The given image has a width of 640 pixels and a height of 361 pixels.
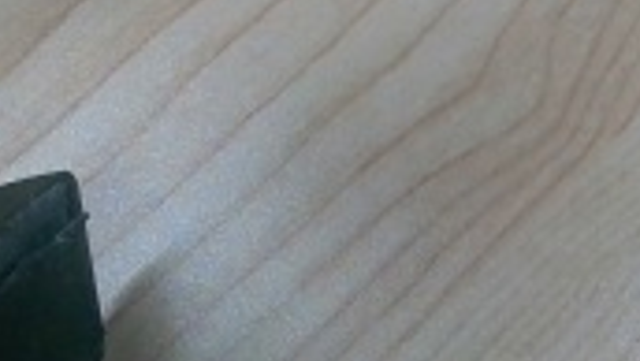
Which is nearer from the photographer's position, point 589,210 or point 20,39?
point 589,210

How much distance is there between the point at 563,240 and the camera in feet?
0.335

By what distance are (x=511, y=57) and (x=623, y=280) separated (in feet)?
0.118

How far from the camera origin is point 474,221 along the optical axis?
4.13 inches

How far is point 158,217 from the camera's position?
11.1cm

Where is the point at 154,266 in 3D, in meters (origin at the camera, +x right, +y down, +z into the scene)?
(-0.021, 0.011, 0.108)

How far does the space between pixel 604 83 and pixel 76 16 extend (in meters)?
0.078

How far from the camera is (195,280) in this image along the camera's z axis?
10.6 centimetres

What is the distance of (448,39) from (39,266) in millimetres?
65

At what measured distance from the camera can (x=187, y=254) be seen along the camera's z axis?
10.8 centimetres

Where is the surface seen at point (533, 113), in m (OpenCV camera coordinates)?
(0.030, -0.009, 0.110)

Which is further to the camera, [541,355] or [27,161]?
[27,161]

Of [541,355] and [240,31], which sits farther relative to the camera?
[240,31]

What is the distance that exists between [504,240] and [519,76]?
25 mm

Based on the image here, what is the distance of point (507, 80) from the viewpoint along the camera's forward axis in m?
0.113

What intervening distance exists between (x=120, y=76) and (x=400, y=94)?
4.0 cm

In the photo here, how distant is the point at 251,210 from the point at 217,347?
19 millimetres

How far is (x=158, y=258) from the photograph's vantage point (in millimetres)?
108

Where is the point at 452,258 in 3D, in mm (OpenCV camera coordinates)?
(17, 10, 103)

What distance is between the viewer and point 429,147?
0.110 metres

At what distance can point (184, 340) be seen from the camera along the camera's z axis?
0.338 feet
